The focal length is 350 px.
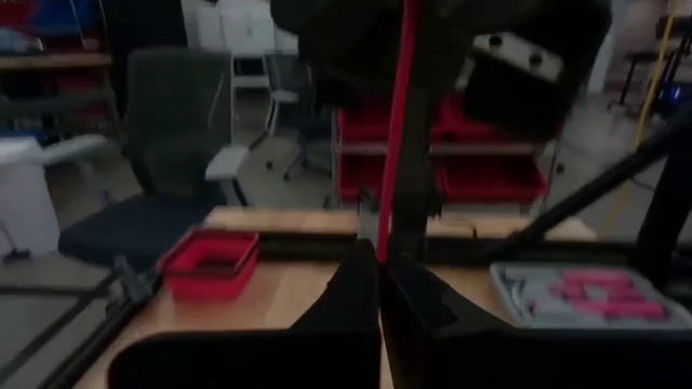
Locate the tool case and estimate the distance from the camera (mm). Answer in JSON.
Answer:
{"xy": [584, 292], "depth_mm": 461}

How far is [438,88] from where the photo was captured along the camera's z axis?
135mm

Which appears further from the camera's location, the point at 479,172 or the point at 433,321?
the point at 479,172

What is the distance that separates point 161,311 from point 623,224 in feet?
9.137

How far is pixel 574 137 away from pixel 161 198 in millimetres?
4602

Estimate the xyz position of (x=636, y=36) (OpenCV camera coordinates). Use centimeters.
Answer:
(364.4, -204.2, 437.8)

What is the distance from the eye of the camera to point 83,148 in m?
1.277

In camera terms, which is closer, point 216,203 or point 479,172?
point 216,203

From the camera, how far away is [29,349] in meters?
1.379

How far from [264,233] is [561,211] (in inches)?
18.45

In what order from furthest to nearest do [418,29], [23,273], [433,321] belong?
[23,273] > [418,29] > [433,321]

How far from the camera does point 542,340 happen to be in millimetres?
35

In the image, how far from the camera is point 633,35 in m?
4.379

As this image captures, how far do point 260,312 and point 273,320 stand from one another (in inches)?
0.95

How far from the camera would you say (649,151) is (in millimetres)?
456

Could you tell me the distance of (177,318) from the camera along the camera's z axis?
45.0 centimetres

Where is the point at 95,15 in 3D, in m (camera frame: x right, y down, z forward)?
(-2.838, -2.046, 3.889)

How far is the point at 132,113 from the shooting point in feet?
4.516
